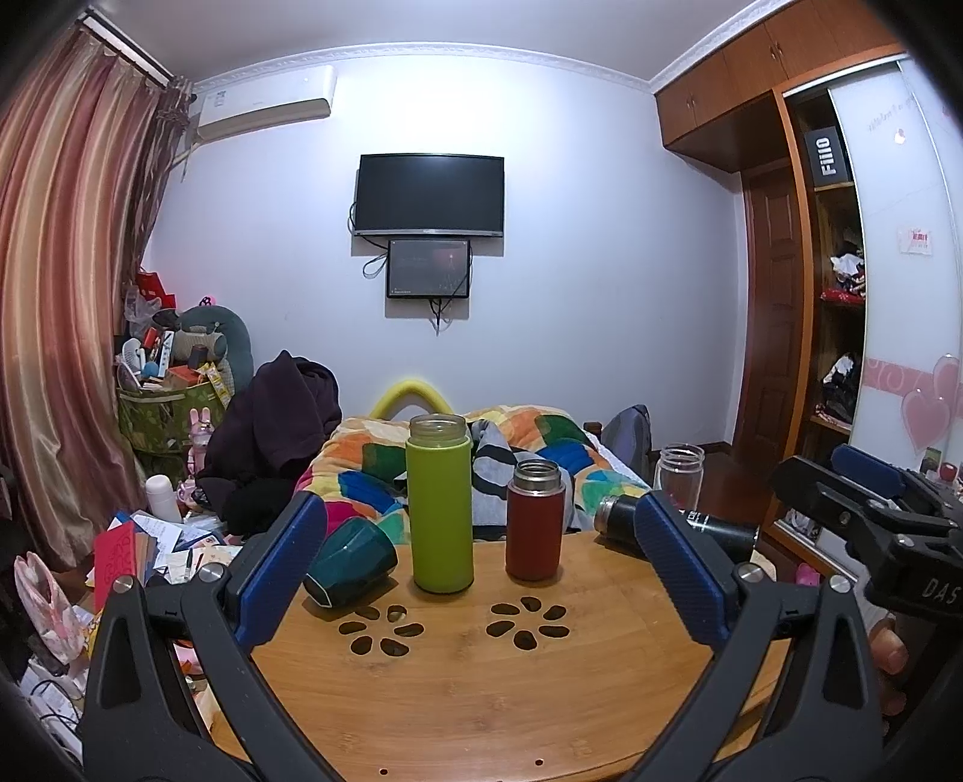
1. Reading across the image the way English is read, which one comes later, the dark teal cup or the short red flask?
the short red flask
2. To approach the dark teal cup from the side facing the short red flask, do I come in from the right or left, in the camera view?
right
